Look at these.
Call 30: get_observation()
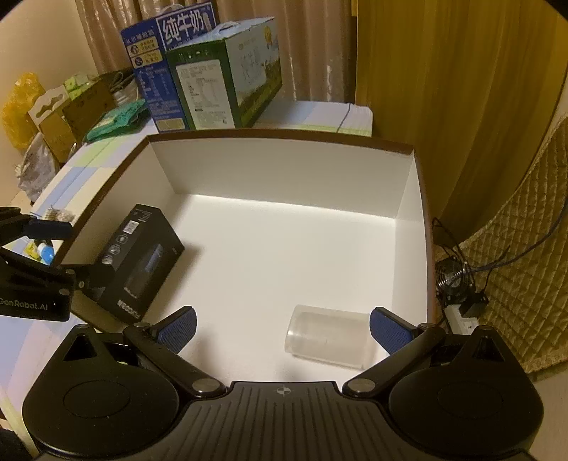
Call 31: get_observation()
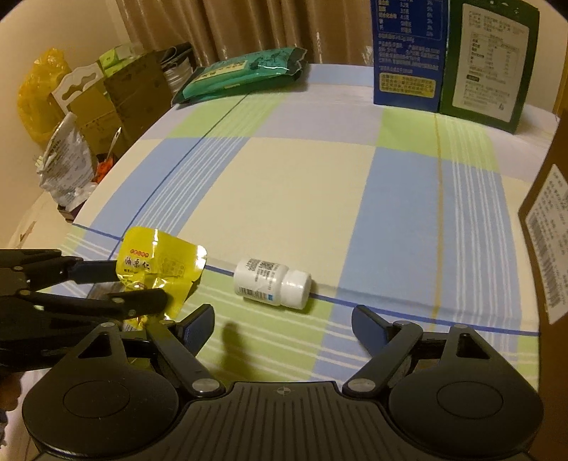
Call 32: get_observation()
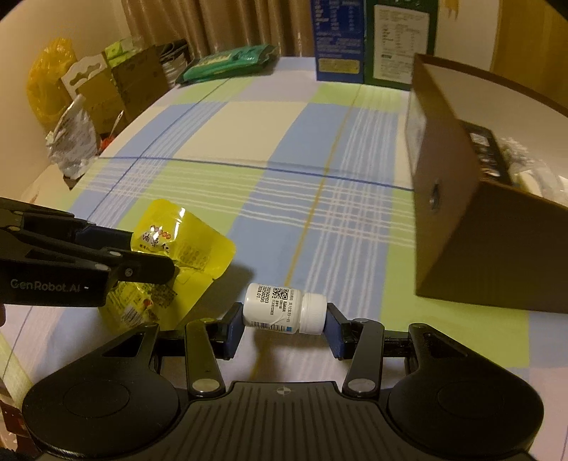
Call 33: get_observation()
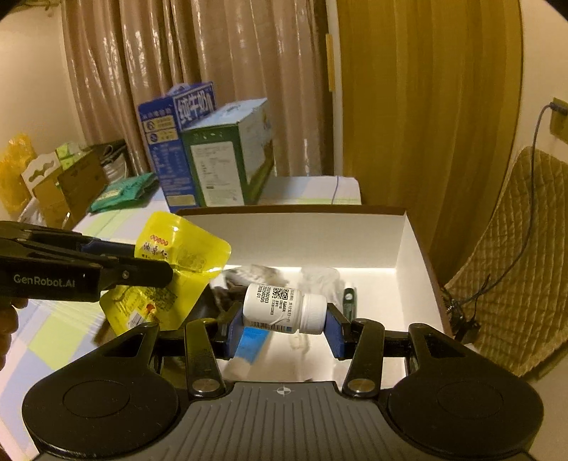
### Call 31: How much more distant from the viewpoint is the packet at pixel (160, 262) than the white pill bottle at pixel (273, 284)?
2.5 cm.

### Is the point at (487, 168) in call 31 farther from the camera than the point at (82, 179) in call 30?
Nope.

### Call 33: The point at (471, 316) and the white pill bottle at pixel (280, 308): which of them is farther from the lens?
The point at (471, 316).

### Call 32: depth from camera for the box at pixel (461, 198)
11.2 cm.

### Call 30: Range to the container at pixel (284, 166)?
30.1 cm.

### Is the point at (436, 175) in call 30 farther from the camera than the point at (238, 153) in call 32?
Yep.

